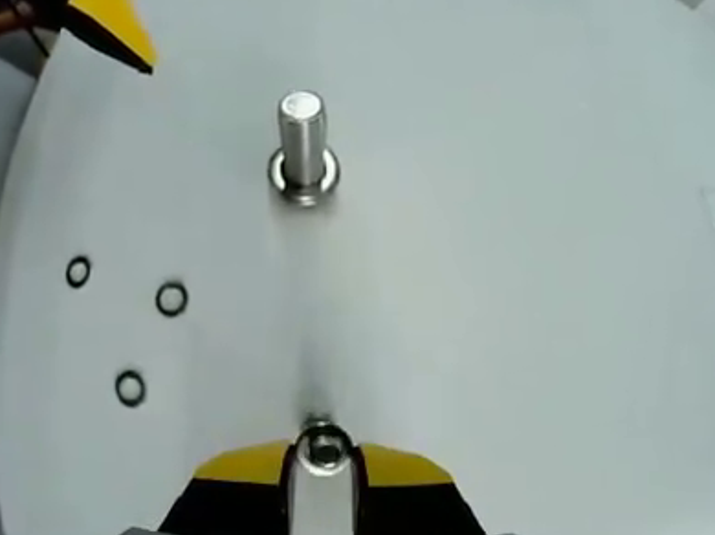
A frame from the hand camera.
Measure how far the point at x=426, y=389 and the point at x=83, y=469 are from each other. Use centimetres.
About 18.4 cm
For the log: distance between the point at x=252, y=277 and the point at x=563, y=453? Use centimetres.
About 19.3 cm
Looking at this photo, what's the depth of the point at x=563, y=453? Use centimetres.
About 17.4 cm
